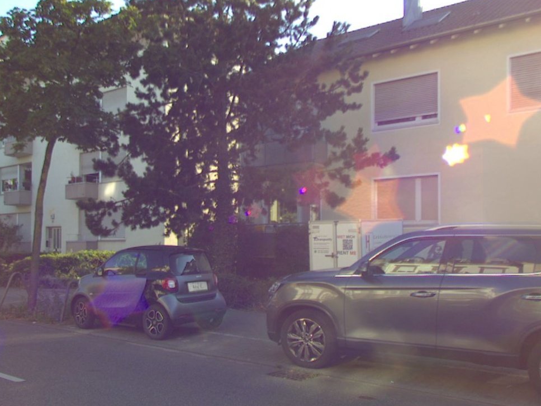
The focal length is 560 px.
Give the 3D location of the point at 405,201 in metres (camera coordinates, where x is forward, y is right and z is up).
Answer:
(18.96, 4.25, 0.02)

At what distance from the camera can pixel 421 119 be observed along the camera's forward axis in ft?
61.9

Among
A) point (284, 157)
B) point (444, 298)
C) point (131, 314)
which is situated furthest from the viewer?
point (284, 157)

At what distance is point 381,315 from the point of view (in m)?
6.84

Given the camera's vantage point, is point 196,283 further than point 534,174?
No

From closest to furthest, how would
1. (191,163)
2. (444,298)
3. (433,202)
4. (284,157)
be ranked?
(444,298) < (191,163) < (433,202) < (284,157)

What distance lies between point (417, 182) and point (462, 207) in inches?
62.4

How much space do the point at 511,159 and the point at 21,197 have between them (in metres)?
23.9

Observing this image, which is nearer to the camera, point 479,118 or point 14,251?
point 479,118

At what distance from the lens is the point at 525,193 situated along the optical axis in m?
17.1

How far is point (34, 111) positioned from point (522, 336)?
1057 cm

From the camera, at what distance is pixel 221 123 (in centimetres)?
1506

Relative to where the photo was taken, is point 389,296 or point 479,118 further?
point 479,118

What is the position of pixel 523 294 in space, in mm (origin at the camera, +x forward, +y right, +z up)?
(6091, 2513, -914)

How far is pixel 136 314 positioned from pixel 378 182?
12223mm

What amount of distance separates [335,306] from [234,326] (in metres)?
4.32

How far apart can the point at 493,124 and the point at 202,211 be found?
8836 millimetres

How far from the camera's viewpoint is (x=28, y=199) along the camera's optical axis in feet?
97.6

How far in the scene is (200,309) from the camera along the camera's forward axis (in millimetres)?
9503

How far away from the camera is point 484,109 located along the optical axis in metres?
17.7

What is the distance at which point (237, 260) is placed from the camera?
18.9m

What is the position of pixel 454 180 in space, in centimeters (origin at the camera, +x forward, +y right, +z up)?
(1804, 544, 63)

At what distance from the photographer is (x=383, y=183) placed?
764 inches
